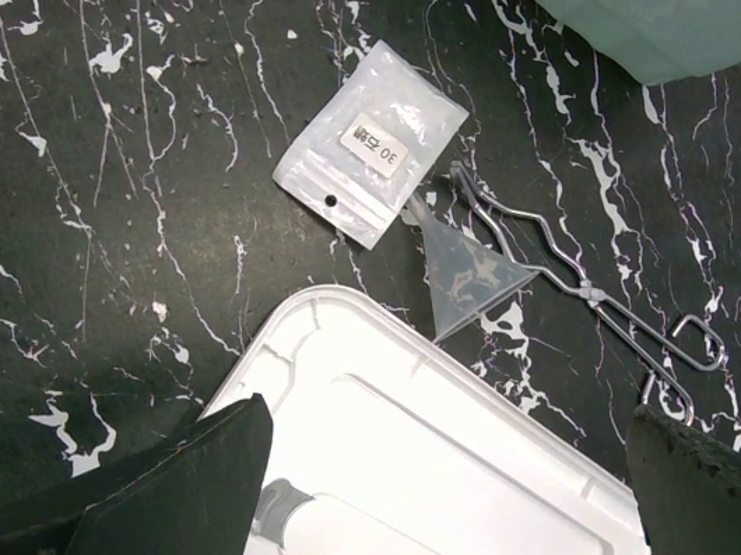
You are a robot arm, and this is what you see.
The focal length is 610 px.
Is this statement true or false: the funnel is not to the left of the white packet located at (358, 160)?
A: true B: false
A
Would the teal bin located at (671, 41) appear on the left or right if this photo were shown mirrored?
A: left B: right
A
If a gradient fades the image to black at its bottom edge, which of the white packet located at (358, 160) or the funnel would be dimmed more?
A: the funnel B: the white packet
A
From the viewpoint of someone facing the lens, which side is the funnel on when compared to the white packet located at (358, 160), right or left?
A: right B: left
B
